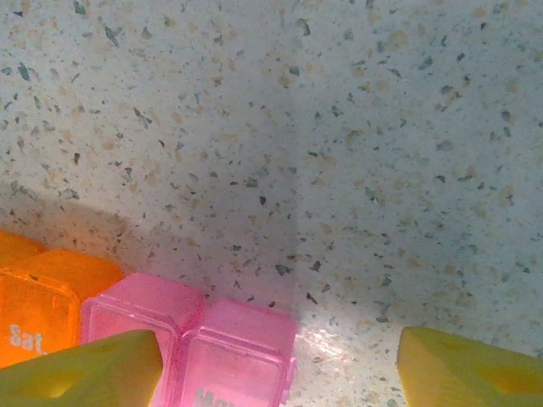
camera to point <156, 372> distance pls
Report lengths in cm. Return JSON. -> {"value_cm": 9.3}
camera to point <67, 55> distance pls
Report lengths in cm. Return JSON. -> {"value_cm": 10.5}
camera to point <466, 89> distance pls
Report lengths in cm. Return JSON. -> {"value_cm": 8.7}
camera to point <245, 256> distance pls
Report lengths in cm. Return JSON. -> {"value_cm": 10.7}
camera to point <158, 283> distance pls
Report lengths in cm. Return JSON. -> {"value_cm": 11.0}
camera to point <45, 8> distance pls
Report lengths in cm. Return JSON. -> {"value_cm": 10.4}
